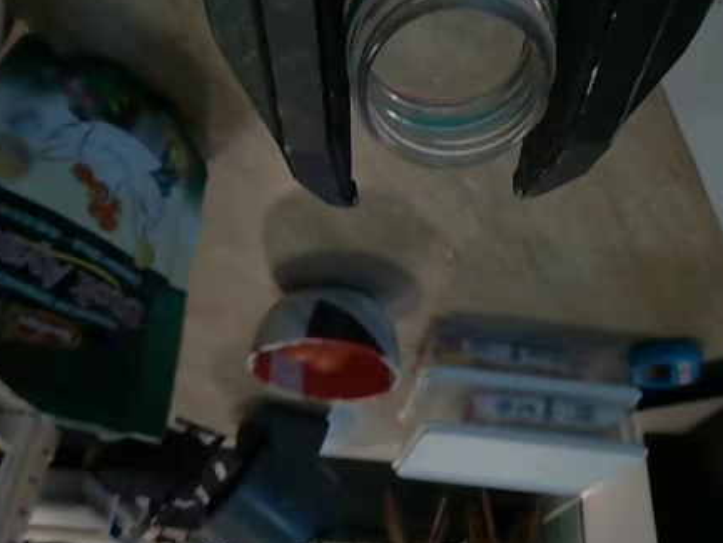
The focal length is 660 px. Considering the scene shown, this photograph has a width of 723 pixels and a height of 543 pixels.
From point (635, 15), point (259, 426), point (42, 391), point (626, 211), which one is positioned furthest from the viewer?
point (259, 426)

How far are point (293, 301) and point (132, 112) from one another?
0.647ft

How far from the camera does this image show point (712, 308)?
0.520m

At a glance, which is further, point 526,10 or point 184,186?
point 184,186

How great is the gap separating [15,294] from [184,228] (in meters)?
0.104

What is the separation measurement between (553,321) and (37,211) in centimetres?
40.2

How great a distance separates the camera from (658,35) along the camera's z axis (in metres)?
0.070

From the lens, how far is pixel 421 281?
0.521 metres

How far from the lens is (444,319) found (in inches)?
22.59

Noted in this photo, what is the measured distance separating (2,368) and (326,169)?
24.7 cm

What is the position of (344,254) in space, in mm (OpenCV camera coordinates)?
(-11, -13, 496)

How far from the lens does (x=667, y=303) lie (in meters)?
0.520

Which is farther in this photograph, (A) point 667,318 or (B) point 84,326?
(A) point 667,318

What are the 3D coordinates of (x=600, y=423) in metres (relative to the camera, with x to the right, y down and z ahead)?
(0.197, 0.125, 0.554)

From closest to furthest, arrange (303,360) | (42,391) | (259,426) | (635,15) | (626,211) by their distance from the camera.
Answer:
(635,15) < (42,391) < (626,211) < (303,360) < (259,426)

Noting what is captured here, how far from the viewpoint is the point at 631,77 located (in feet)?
0.248

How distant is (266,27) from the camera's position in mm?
69

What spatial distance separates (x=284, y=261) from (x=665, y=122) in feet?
0.908

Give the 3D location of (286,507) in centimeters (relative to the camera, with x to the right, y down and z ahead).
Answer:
(-8.0, 25.5, 74.2)

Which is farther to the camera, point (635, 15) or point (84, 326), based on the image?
point (84, 326)

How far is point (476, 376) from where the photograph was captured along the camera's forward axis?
0.555 meters

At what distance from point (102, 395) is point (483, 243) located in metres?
0.264

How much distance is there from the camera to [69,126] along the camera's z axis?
0.324 metres
